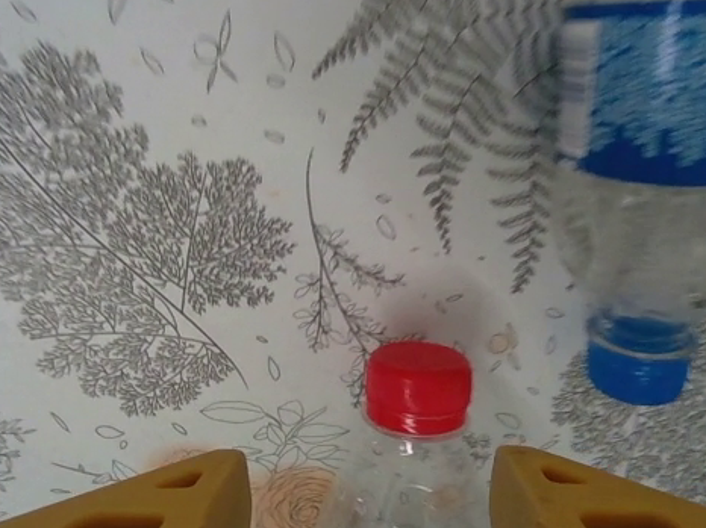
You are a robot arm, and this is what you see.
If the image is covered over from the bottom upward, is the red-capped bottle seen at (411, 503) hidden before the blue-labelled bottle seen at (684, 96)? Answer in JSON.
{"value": "yes"}
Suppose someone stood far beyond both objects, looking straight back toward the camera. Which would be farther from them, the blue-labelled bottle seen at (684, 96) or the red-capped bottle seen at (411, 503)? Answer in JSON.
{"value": "the blue-labelled bottle"}
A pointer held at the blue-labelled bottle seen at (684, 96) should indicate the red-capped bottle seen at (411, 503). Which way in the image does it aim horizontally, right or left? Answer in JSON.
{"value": "left"}
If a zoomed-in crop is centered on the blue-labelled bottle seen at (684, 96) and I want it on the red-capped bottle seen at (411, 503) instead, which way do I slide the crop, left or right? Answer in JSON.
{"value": "left"}
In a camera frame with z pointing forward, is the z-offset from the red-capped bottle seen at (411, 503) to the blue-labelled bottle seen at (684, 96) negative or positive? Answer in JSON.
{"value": "negative"}
